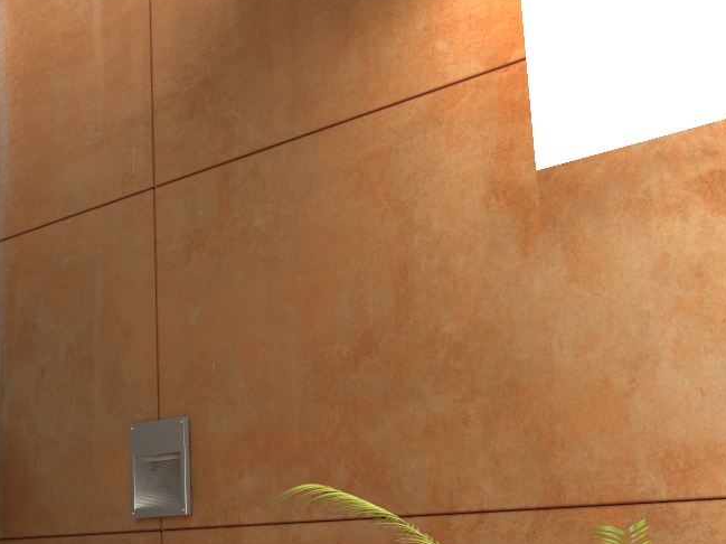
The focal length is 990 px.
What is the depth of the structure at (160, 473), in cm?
274.3
